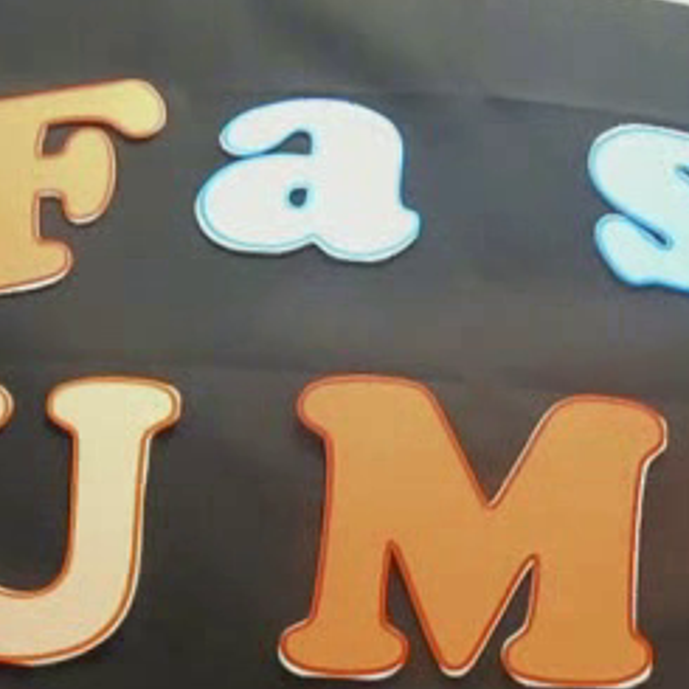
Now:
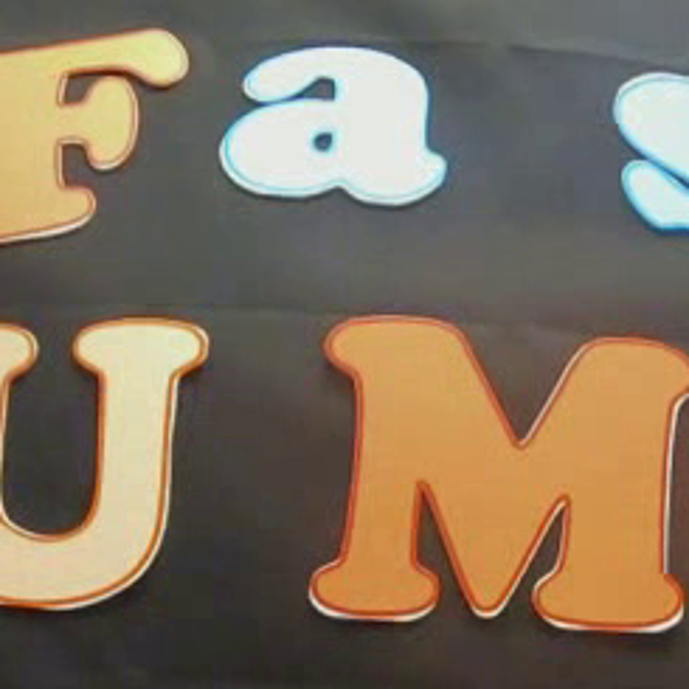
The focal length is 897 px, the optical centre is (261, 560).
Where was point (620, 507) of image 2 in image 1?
[589, 565]
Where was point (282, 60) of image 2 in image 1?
[260, 112]
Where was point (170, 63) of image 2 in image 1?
[148, 114]
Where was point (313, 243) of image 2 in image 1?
[286, 299]
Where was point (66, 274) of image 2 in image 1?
[41, 328]
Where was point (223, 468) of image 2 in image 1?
[194, 526]
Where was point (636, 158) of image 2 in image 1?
[610, 212]
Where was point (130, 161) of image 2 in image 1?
[106, 215]
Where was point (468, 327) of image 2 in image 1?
[438, 386]
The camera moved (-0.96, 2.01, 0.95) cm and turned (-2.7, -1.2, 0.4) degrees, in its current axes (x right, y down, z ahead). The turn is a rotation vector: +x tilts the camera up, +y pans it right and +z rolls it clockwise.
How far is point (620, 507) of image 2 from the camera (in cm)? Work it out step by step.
Same point in image 1: (589, 565)
Lens distortion: too large to triangulate
Depth by eye ≈ 74.5 cm
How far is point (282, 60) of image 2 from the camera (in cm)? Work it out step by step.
Same point in image 1: (260, 112)
Lens distortion: too large to triangulate
Depth by eye ≈ 77.6 cm
